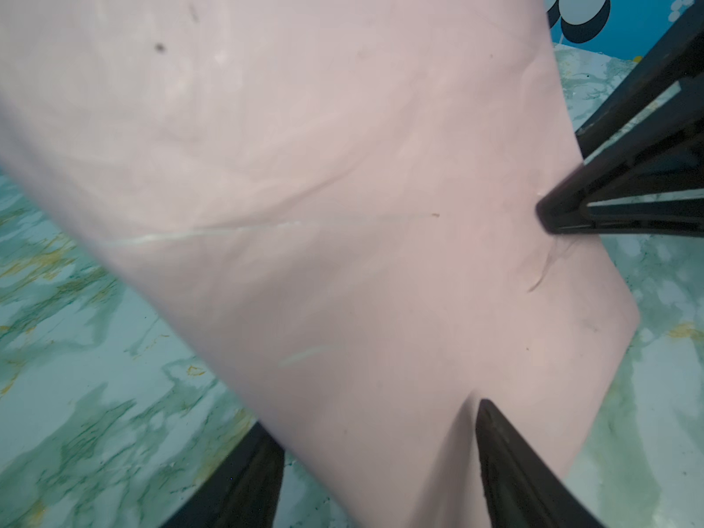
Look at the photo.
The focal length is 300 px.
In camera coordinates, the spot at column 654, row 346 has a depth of 16.6 centimeters.
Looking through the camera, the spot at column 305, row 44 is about 6.2 centimeters away.
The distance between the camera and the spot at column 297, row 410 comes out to 7.4 centimeters.
